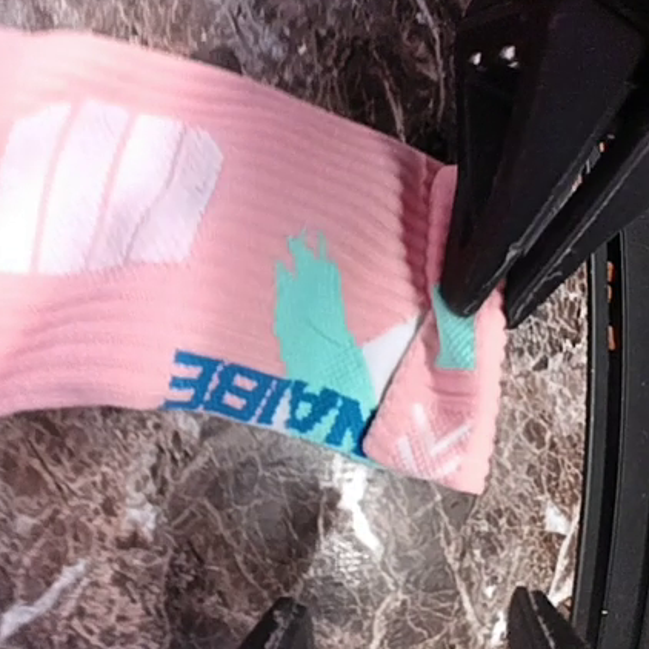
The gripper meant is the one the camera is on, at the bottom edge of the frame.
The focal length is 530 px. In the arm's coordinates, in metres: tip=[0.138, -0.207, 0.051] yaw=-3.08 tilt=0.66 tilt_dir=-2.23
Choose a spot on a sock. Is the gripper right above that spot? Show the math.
Sock: at (157, 232)
Going straight down, the gripper lands at: (336, 554)
Error right in the picture ≈ -0.045 m
Error up in the picture ≈ 0.078 m
Picture right, in the arm's axes = (cos(yaw), sin(yaw)) = (cos(-3.08), sin(-3.08)) = (-0.998, -0.062)
Picture up, in the arm's axes = (-sin(yaw), cos(yaw)) = (0.062, -0.998)
Move = error right × picture right + error up × picture up = -0.045 × (-0.998, -0.062) + 0.078 × (0.062, -0.998) = (0.050, -0.075) m
Goal = tip + move = (0.138, -0.207) + (0.050, -0.075) = (0.188, -0.282) m
Distance to move = √(0.050² + (-0.075)²) = 0.090 m
Lined up (within 0.02 m)? 0.090 ≥ 0.02, so no
